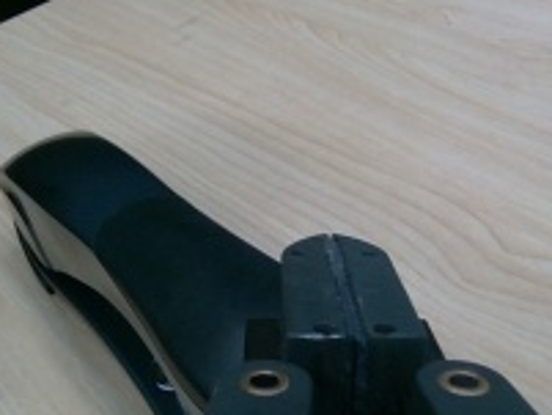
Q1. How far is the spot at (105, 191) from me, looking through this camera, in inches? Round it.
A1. Its depth is about 9 in.

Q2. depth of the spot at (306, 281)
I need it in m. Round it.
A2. Its depth is about 0.08 m.

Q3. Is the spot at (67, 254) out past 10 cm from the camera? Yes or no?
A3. Yes.

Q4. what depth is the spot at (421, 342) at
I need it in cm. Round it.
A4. The camera is 7 cm from the spot at (421, 342).

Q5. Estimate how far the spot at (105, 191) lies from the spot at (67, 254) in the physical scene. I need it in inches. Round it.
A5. Somewhere around 1 in.

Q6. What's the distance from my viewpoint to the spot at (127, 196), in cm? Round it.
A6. Around 23 cm.

